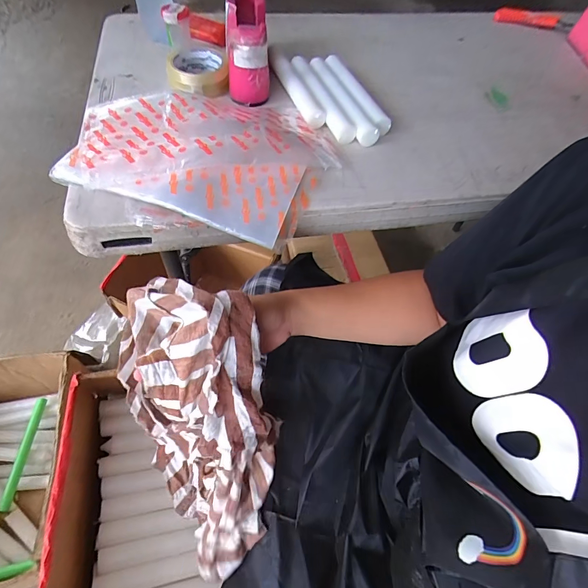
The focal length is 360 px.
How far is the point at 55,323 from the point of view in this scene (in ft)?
3.523

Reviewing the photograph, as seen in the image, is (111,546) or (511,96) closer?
(111,546)

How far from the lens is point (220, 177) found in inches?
16.85

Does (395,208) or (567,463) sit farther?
(395,208)

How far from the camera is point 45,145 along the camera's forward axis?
5.277ft

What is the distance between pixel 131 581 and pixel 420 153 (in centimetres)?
71.7

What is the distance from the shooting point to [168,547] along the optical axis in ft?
1.649

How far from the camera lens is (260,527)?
1.470ft

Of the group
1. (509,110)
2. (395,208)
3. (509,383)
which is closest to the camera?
(509,383)

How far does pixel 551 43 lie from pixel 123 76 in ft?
2.975

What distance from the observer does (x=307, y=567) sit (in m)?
0.422

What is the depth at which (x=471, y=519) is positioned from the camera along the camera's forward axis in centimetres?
24.4

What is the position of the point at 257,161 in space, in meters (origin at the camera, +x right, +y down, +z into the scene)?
(-0.045, -0.163, 0.436)

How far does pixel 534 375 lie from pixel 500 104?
58.6cm

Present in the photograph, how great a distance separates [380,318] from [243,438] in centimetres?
19.6

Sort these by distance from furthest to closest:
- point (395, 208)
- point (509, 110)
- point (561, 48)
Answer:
point (561, 48), point (509, 110), point (395, 208)

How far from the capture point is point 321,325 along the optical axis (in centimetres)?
39.3

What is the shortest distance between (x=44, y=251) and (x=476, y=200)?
1186 millimetres

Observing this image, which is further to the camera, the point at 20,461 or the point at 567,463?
the point at 20,461

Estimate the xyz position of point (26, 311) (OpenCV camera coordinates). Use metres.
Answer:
(-0.862, 0.056, 1.144)

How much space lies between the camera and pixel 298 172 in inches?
17.84

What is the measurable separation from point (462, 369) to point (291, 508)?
0.316m

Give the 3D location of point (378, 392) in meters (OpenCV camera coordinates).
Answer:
(0.110, 0.129, 0.463)
